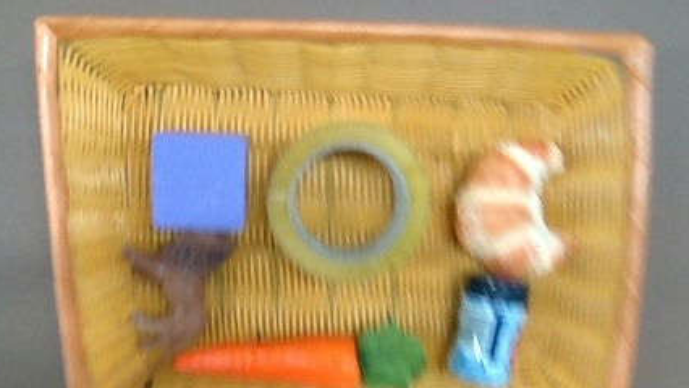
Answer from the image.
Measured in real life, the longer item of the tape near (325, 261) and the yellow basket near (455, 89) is the yellow basket.
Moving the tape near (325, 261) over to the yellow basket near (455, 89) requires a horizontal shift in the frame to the right.
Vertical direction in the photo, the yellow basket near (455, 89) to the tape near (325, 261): down.
